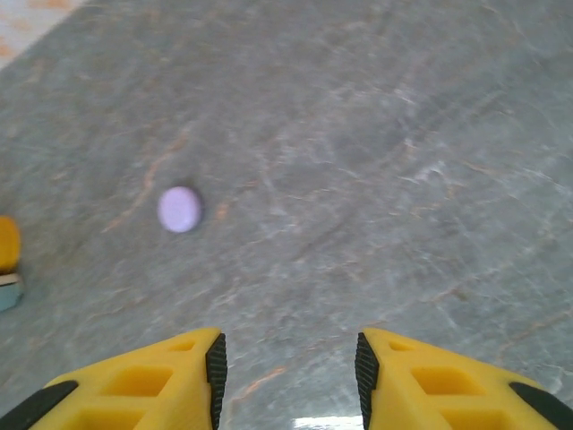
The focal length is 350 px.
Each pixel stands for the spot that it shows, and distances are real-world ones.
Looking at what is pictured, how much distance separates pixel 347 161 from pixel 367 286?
0.364 ft

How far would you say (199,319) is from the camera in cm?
37.8

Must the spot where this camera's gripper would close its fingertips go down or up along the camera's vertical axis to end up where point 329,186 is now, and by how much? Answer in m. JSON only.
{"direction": "up", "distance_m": 0.058}

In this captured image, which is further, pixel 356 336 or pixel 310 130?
pixel 310 130

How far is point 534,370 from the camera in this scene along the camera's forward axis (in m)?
0.251

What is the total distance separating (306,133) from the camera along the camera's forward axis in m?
0.332

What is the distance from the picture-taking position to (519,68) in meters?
0.261

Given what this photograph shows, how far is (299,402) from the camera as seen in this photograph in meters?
0.325

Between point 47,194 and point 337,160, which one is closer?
point 337,160

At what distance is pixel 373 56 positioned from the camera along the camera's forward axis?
12.10 inches

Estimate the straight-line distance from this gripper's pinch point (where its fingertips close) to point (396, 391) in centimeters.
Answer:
3.7

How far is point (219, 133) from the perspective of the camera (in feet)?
1.228

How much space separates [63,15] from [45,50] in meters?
0.060

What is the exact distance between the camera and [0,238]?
0.502 meters

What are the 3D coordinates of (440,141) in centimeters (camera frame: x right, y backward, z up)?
(12.2, -28.3, 5.7)

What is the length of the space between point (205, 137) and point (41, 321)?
1.217 ft

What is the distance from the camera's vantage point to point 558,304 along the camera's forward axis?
24.6 cm

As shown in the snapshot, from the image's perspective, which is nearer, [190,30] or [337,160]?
[337,160]

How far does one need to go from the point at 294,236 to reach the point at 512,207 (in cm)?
18.1

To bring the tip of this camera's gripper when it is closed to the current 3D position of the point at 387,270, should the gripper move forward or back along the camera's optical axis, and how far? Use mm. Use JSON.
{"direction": "forward", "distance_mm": 203}

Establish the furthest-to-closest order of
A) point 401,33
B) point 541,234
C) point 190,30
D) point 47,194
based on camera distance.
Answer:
point 47,194 → point 190,30 → point 401,33 → point 541,234

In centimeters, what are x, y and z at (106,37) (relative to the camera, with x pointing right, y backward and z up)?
(-24.0, -45.4, 22.9)

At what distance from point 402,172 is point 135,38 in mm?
367

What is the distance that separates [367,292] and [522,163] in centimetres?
15.6

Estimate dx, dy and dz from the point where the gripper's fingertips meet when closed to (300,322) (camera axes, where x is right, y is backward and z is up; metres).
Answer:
(0.009, -0.235, -0.068)

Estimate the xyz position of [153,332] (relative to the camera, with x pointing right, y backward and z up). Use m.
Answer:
(-0.159, -0.405, -0.140)

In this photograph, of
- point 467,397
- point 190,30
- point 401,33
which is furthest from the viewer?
point 190,30
